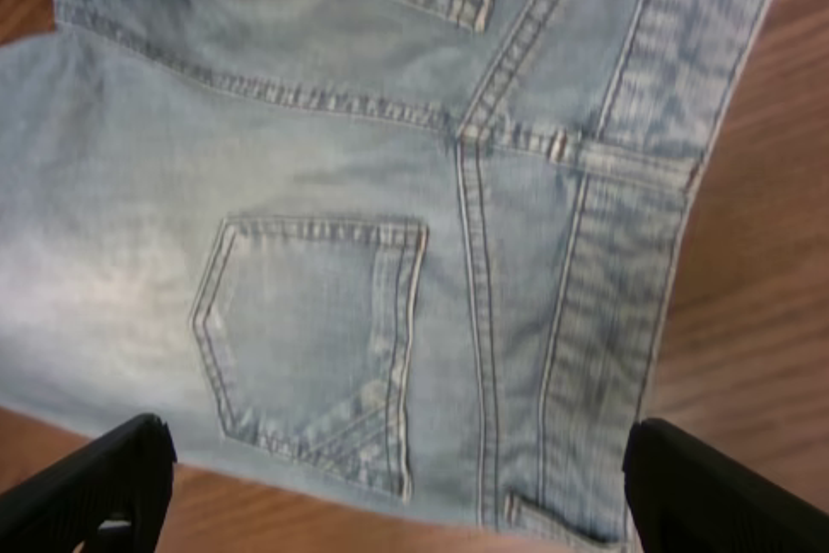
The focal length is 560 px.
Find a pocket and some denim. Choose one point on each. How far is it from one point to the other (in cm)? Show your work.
Pocket: at (309, 285), depth ≈ 27.9 cm
Denim: at (278, 210), depth ≈ 27.8 cm
Difference in the image plane ≈ 4.1 cm
Depth difference = 27.9 - 27.8 = 0.1 cm
Distance = √(difference in the image plane² + depth difference²) = √(4.1² + 0.1²) = 4.1 cm
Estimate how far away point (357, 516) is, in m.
0.291
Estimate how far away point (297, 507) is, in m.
0.303
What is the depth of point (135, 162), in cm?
30.2
